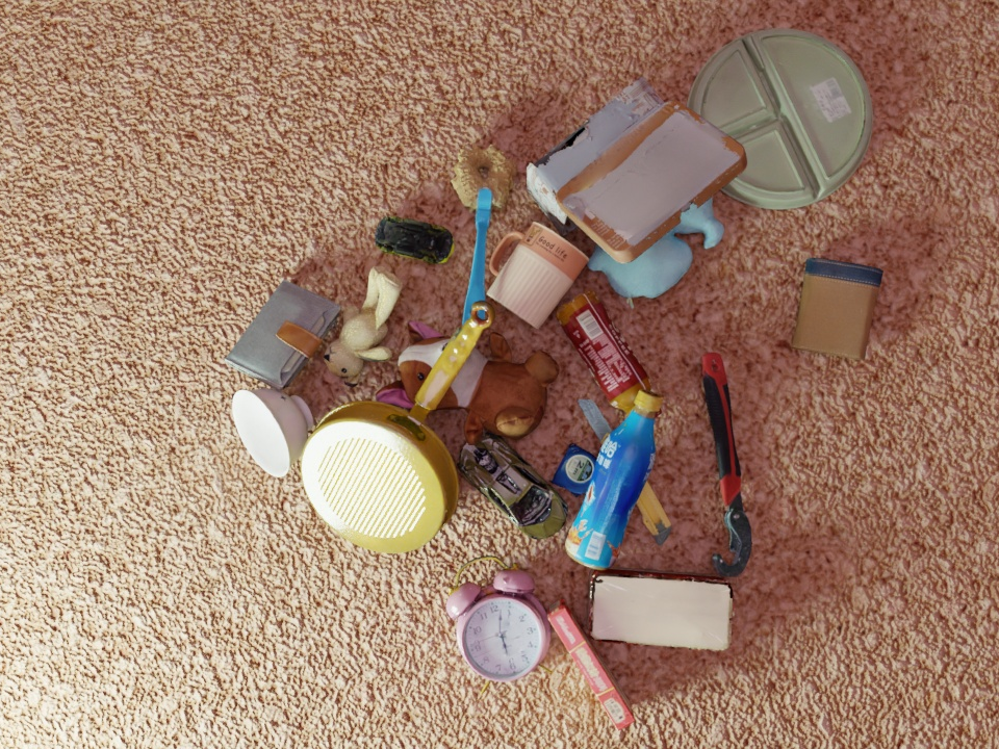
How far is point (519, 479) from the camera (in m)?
1.158
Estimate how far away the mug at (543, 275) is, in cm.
117.5
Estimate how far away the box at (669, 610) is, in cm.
113.8
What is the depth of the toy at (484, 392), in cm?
115.3
